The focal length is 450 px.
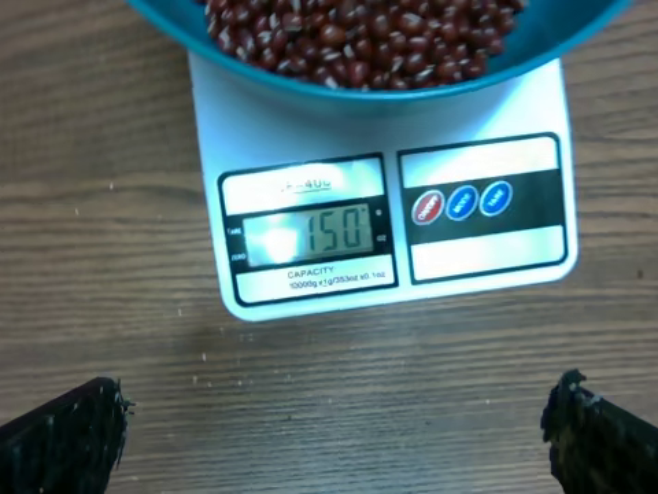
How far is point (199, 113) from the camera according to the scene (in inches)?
7.19

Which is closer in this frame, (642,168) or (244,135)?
(244,135)

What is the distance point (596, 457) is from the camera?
0.257 ft

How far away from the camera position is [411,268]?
0.186 meters

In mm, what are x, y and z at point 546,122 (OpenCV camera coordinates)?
(90, -51, 181)

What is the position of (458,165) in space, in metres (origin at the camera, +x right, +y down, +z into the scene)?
(0.053, -0.034, 0.182)

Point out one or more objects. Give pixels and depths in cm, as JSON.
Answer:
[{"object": "display", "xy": [310, 236], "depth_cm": 18.4}, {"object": "white scale", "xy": [311, 280], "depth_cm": 18.6}, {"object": "bowl", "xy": [368, 80], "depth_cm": 14.3}]

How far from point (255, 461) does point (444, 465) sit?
8.5 cm

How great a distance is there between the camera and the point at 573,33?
0.105 metres

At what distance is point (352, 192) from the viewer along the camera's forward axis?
0.600 feet

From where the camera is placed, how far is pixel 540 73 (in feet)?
0.594

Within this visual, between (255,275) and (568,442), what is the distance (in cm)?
12.8

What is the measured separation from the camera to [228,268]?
0.608 feet

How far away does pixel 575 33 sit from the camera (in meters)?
0.103

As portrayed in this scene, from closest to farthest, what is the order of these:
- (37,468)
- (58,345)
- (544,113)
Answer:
(37,468), (544,113), (58,345)

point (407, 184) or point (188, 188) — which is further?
point (188, 188)

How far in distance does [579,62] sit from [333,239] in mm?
143

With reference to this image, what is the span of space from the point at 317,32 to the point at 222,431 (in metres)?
0.167
